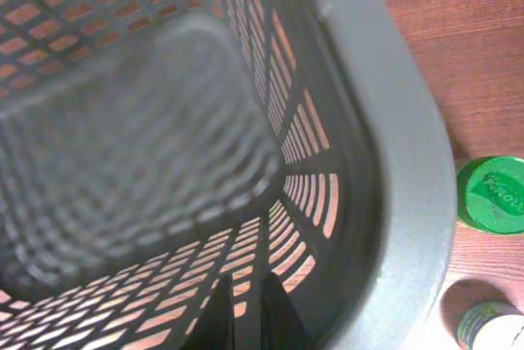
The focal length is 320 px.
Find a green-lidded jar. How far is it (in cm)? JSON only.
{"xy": [503, 195], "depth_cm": 25.7}
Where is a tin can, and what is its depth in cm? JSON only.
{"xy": [498, 332], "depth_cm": 30.6}
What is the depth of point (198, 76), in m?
0.34
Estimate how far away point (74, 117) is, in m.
0.36
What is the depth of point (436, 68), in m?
0.34
